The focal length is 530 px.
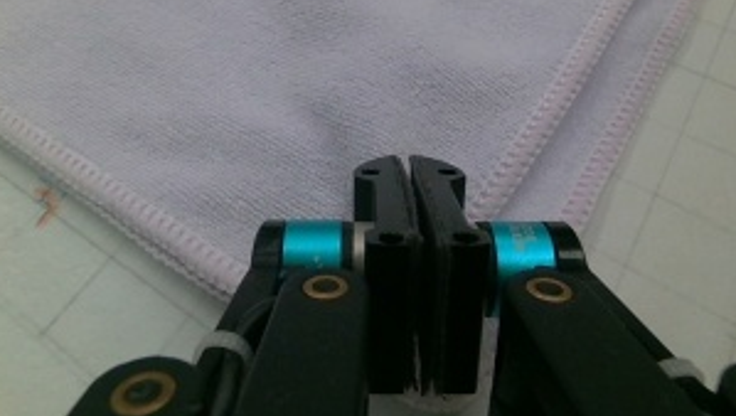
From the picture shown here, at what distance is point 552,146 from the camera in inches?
5.08

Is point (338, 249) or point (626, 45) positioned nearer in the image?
point (338, 249)

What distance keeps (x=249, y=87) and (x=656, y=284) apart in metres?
0.106

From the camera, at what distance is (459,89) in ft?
0.446

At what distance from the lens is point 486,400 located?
0.086m

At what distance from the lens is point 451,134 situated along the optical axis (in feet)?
0.419

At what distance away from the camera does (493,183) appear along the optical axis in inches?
4.31

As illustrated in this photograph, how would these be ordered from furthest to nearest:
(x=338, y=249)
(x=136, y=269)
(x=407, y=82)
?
(x=407, y=82), (x=136, y=269), (x=338, y=249)

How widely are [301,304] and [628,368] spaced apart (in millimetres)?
37

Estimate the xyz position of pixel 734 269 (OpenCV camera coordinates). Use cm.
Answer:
(7.6, 1.3, 11.3)

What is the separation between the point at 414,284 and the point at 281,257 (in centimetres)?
2.0

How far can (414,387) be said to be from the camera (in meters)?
0.089

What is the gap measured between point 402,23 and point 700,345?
104 mm

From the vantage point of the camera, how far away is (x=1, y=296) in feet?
0.368

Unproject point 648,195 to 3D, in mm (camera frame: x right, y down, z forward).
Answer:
(63, -3, 122)

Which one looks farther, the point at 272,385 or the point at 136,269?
the point at 136,269

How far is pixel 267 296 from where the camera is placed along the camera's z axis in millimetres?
76

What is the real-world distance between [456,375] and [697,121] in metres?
0.097

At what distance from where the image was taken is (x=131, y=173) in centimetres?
12.7

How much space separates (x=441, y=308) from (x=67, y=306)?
8.1 centimetres

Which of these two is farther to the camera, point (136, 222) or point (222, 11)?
point (222, 11)

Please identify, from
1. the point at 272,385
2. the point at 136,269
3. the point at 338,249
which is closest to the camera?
the point at 272,385

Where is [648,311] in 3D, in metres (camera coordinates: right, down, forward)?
(0.056, 0.020, 0.109)
